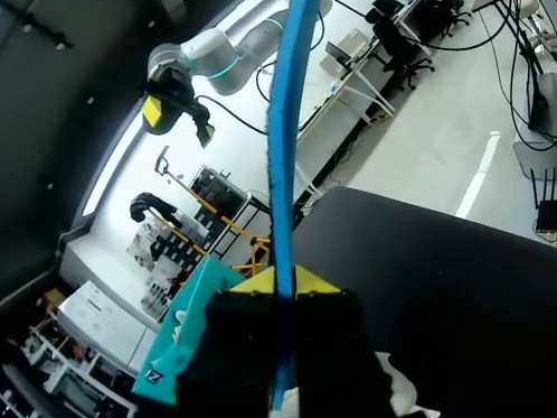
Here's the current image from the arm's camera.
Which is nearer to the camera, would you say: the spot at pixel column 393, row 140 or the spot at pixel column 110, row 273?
spot at pixel column 393, row 140
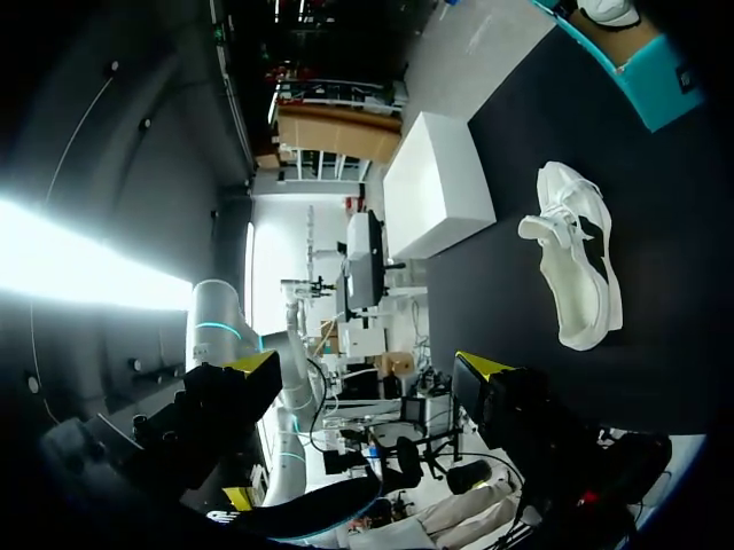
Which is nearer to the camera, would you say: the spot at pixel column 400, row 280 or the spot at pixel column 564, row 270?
spot at pixel column 564, row 270
